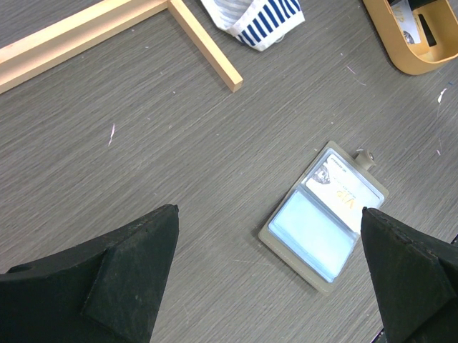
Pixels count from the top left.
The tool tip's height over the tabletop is 8.2 inches.
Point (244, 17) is 1.5 inches above the tabletop.
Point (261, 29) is 1.2 inches above the tabletop.
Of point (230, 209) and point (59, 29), point (230, 209) is lower.
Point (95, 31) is 0.6 inches above the tabletop.
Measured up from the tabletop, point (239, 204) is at 0.0 inches.
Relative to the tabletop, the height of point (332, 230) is 1.0 inches.
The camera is 13.9 inches above the tabletop.
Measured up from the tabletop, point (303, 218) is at 1.2 inches.
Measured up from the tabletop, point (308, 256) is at 1.7 inches.
